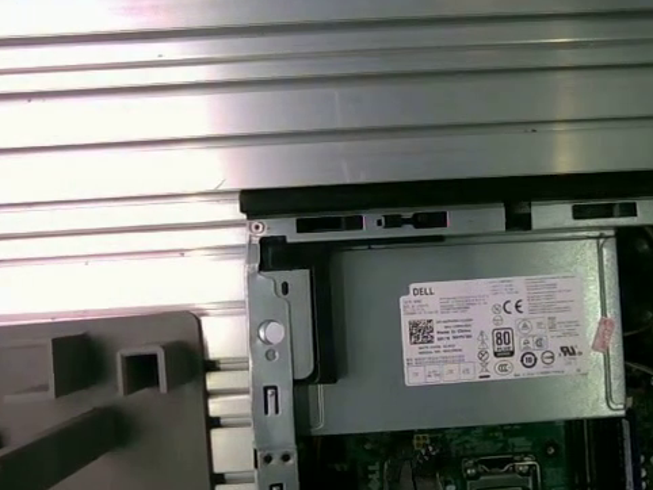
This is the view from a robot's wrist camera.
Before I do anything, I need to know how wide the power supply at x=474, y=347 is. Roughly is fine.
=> about 8 cm
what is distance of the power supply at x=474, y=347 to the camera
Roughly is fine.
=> about 22 cm
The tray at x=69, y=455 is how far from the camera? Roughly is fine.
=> about 31 cm
